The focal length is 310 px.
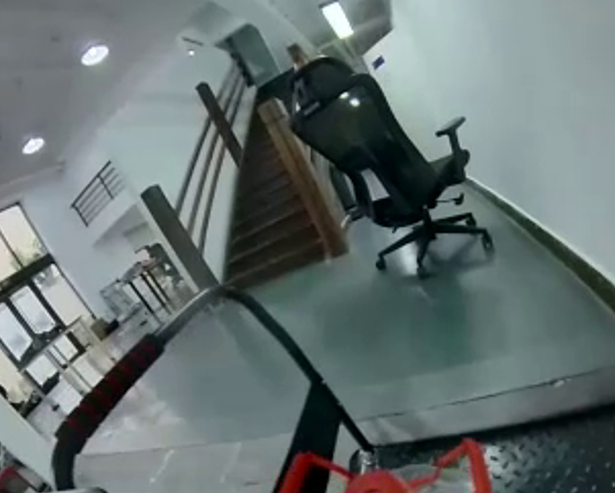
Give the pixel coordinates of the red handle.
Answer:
(401, 489)

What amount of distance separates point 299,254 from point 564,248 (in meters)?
2.116

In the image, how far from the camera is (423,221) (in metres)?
1.701

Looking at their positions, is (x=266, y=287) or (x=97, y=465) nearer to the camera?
(x=97, y=465)

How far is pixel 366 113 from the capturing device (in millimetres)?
1279

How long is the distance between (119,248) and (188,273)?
25.434 ft

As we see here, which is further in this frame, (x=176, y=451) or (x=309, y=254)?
(x=309, y=254)

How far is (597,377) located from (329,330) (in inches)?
44.41

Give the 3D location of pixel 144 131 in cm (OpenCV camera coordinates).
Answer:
(-169.7, -127.4, 328.9)

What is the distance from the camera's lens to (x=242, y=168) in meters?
4.614

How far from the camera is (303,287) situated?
2280 millimetres

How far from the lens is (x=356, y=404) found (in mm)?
844

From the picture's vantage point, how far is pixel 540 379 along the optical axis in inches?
23.11

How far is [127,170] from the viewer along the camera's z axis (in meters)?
2.876

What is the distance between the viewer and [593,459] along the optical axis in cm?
39.9

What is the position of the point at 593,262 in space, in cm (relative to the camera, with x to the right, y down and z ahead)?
(90.4, -2.3, 77.6)

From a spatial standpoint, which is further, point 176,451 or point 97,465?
point 97,465

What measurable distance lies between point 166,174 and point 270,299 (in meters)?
1.925
